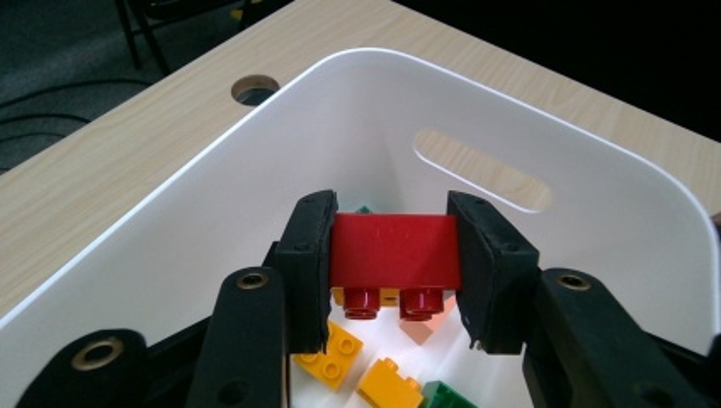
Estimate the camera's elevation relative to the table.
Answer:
about 25.9 cm
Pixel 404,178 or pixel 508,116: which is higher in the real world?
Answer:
pixel 508,116
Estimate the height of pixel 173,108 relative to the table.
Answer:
about 0.0 cm
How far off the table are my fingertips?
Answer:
about 16.1 cm
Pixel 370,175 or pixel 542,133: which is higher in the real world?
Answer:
pixel 542,133
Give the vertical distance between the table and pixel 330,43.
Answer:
about 0.0 cm
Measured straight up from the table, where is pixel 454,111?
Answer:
about 13.1 cm
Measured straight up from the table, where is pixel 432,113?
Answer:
about 12.3 cm
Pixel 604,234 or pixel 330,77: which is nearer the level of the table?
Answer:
pixel 604,234
